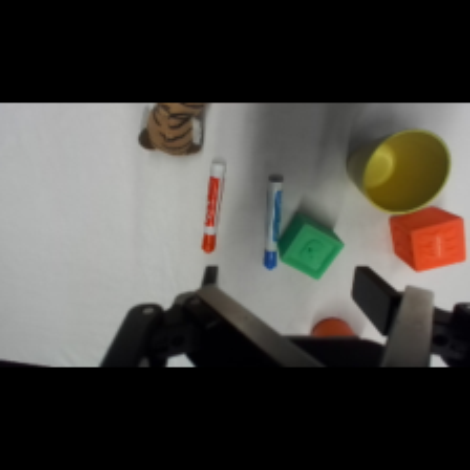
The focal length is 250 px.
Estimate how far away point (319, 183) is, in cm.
32.6
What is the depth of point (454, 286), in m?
0.36
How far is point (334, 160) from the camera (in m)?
0.32
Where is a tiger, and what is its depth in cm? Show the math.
Pixel: (173, 126)
Edges: (143, 129), (202, 129)
Apparent size = 202 - 143 = 59 px
Physical size ≈ 6.4 cm
Distance from the camera = focal length × physical size / apparent size = 250 × 6.4 / 59 = 27.1 cm
